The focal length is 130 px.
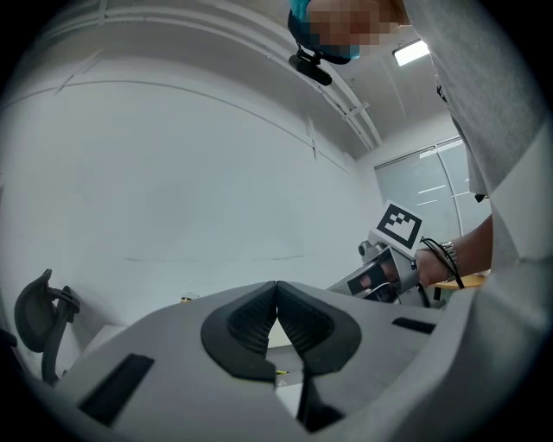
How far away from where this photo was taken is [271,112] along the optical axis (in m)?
0.993

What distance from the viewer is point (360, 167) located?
193.5 cm

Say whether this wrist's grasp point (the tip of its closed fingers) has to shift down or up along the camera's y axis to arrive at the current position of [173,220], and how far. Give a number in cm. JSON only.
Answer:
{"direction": "up", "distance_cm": 4.9}

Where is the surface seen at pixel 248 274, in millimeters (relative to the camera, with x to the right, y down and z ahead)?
(-146, 292, 657)

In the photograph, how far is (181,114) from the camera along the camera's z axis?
1.813 ft

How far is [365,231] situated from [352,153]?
4.739ft

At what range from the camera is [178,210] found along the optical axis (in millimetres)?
520

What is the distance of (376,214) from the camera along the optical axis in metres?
1.710

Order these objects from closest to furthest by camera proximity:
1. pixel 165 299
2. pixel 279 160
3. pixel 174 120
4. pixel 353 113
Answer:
pixel 165 299, pixel 174 120, pixel 279 160, pixel 353 113

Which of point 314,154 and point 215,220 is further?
point 314,154

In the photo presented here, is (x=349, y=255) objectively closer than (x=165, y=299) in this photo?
No

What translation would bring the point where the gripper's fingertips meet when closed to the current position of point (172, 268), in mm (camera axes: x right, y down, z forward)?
(-461, 160, 353)

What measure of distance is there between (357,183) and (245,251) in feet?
6.426

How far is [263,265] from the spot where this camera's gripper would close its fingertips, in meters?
0.646

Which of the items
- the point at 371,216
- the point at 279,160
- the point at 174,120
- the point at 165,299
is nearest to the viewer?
the point at 165,299

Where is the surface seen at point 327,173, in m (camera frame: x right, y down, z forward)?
(0.563, -0.505, 1.310)

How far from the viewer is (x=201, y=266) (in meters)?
0.538

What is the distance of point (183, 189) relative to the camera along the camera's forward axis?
0.546 meters

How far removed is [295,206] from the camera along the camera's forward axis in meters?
0.945

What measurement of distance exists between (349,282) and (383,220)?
98mm

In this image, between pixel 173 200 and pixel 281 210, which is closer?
pixel 173 200

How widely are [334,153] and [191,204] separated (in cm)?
173.6

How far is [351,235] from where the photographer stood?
1386mm

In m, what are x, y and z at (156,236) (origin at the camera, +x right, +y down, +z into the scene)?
(-0.518, 0.076, 0.448)

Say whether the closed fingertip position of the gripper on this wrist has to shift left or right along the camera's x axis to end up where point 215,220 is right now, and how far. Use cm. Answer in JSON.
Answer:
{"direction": "left", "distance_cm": 30.8}

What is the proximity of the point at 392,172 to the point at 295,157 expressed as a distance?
5.530 feet

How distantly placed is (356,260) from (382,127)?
2249 mm
